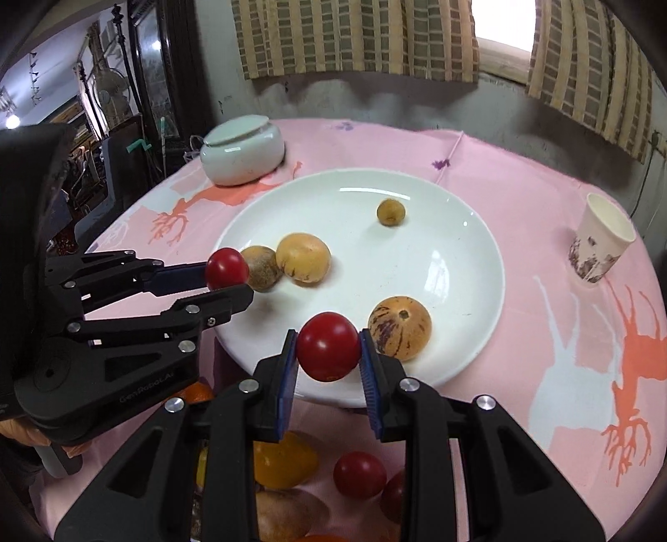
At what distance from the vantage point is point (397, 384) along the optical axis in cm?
7.5

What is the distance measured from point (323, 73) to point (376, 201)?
2.829 feet

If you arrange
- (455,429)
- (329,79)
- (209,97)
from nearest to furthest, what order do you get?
(455,429)
(329,79)
(209,97)

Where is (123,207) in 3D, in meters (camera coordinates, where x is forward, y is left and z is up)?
(1.326, 1.457, 0.457)

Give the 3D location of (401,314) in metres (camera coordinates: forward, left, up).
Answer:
(0.152, -0.043, -0.026)

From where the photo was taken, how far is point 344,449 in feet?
0.447

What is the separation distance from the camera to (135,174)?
1.295m

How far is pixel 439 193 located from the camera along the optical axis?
247mm

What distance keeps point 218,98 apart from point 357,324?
1.483 metres

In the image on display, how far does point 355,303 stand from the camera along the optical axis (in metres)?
0.204

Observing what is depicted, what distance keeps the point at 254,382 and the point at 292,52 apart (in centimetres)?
106.1

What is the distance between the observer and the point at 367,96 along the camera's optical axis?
0.779 meters

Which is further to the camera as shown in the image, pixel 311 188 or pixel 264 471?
pixel 311 188

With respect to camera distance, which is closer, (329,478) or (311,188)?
(329,478)

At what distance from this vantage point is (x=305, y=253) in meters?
0.197

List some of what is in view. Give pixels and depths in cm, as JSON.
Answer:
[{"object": "red tomato", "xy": [359, 473], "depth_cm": 10.8}, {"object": "striped fruit", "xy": [400, 327], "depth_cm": 14.7}]

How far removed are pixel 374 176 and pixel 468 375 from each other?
0.758 feet

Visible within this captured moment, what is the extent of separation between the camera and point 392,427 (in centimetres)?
6.1
